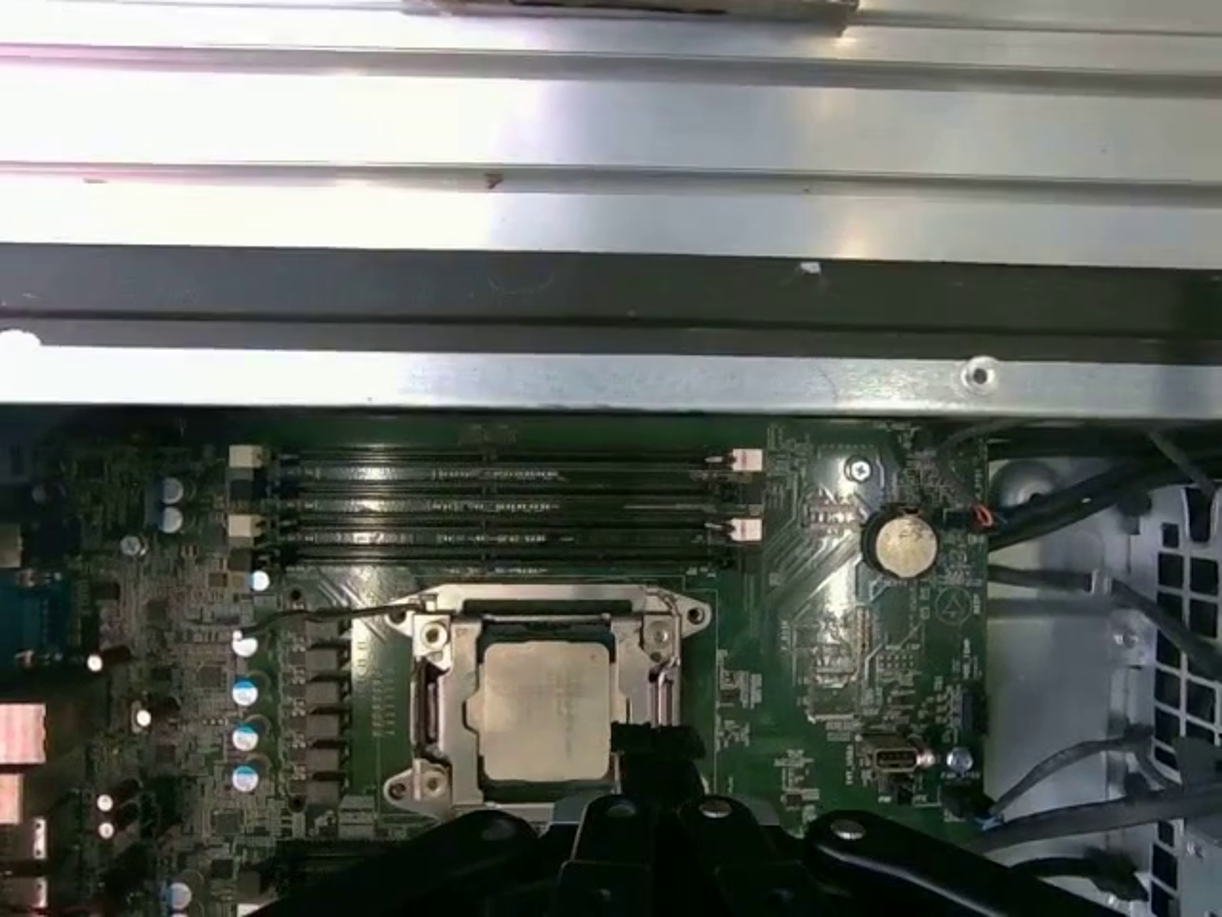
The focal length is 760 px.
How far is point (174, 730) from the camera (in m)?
0.239
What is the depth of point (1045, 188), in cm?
27.6
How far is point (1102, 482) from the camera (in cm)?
25.8
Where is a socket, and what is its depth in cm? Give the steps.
Location: (550, 705)
Endpoints: (413, 698), (678, 704)
Size in pixels = √((678 − 413)² + (704 − 698)²) = 265 px
Actual size ≈ 8.4 cm
Depth = focal length × actual size / size in pixels = 760 × 8.4 / 265 = 24.1 cm
